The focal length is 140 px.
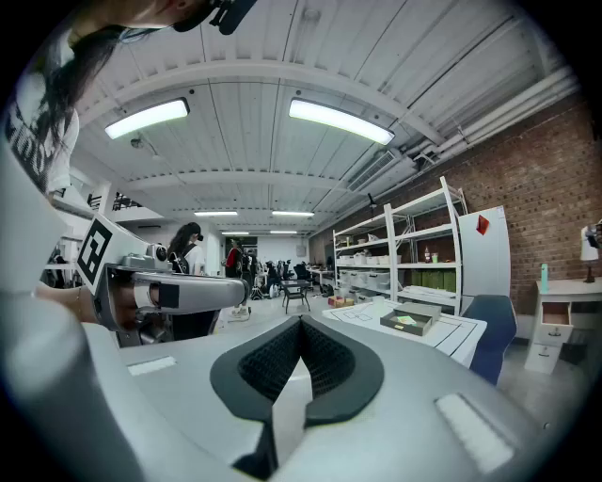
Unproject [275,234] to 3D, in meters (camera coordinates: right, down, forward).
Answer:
(-1.078, -0.382, 5.795)

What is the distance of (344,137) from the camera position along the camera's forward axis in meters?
1.765

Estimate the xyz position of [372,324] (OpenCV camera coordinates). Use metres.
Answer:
(0.395, 0.447, 0.685)

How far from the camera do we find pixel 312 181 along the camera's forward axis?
2.806m

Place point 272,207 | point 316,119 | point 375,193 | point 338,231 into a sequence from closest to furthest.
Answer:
point 316,119 < point 375,193 < point 272,207 < point 338,231

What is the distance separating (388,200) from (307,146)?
2060 millimetres

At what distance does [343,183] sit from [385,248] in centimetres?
171.0

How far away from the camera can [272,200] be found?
388.9 cm

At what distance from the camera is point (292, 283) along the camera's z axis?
3114 millimetres

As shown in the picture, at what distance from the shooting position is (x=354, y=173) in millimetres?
2691

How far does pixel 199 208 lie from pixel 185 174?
200.6cm

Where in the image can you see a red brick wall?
[555, 160]

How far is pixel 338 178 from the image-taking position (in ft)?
9.529

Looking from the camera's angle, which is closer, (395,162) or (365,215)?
(395,162)

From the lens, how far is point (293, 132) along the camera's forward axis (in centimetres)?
167.0

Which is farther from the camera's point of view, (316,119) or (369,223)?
(369,223)

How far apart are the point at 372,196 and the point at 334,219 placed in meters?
2.190

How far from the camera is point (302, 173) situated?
2.716m
